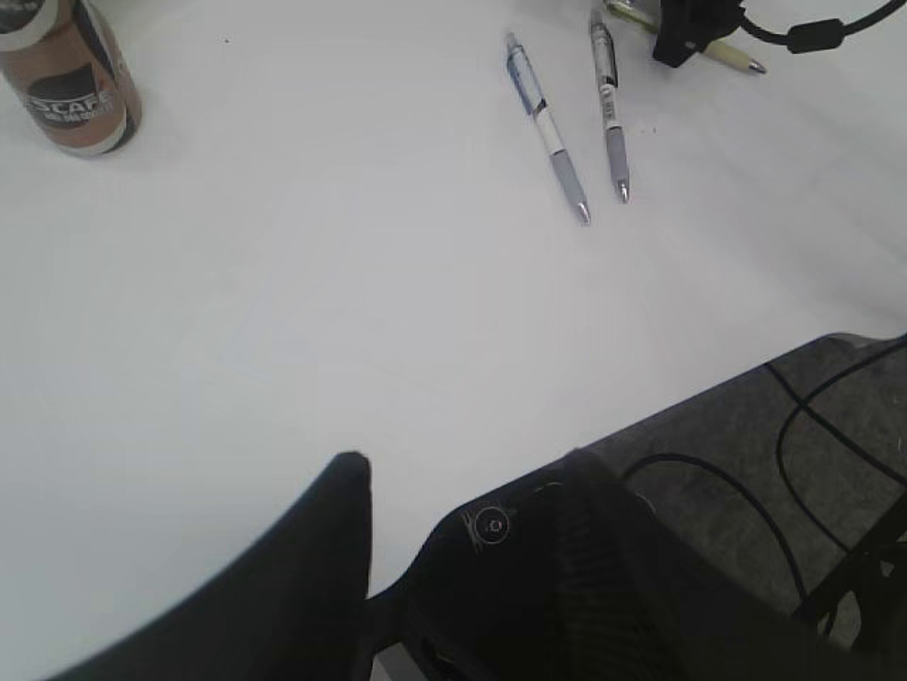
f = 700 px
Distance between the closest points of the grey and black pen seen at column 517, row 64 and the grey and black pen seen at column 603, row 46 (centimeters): 2.8
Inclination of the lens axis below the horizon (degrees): 73
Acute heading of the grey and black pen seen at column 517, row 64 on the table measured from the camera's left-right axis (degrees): 67
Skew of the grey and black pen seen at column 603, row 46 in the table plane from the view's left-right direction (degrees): 85
